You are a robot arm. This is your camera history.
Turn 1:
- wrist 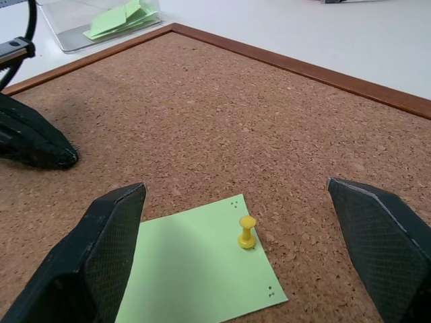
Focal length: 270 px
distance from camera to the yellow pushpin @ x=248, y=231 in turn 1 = 11 cm
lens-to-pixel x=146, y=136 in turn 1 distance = 17 cm
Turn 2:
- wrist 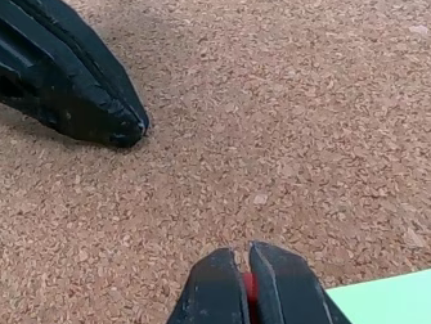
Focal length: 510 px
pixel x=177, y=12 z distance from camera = 20 cm
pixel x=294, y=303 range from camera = 8 cm
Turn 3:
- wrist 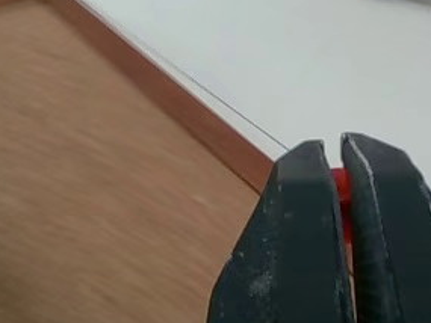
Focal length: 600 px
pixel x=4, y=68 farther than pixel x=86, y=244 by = 8 cm
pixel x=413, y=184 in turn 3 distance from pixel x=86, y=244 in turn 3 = 18 cm
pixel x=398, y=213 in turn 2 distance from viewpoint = 12 cm
